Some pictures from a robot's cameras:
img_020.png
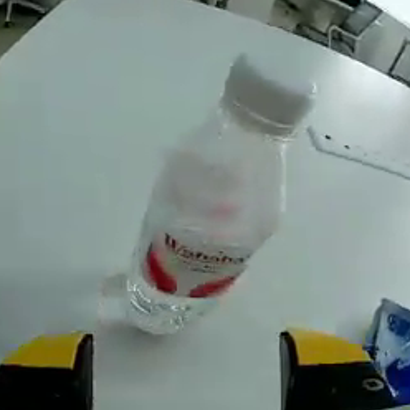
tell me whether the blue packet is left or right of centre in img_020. right
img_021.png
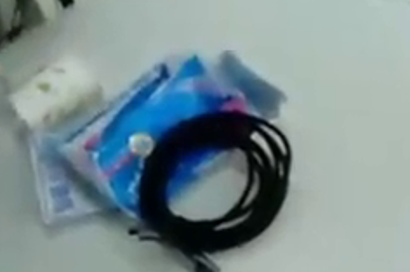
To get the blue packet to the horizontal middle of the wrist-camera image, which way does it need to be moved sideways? right
